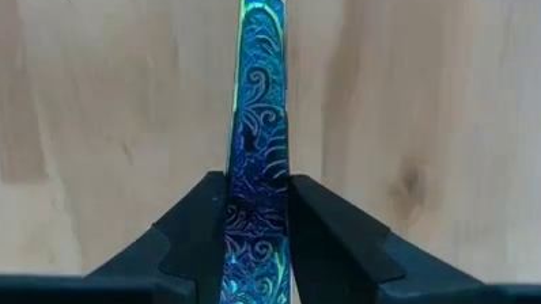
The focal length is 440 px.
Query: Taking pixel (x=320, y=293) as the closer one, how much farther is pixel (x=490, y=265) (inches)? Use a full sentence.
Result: Compared with pixel (x=320, y=293), pixel (x=490, y=265) is farther from the lens by 3.7 inches.
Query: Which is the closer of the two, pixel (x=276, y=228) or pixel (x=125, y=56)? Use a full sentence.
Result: Weighing pixel (x=276, y=228) against pixel (x=125, y=56) for camera distance, the nearer is pixel (x=276, y=228).
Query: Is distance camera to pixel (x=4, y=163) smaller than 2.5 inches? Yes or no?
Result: No.
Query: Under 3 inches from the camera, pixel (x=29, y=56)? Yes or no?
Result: No.
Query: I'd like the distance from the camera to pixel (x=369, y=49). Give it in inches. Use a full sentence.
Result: Measured from the camera, pixel (x=369, y=49) is 5.3 inches away.
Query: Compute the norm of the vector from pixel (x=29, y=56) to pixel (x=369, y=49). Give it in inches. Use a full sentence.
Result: From pixel (x=29, y=56) to pixel (x=369, y=49) it is 4.0 inches.
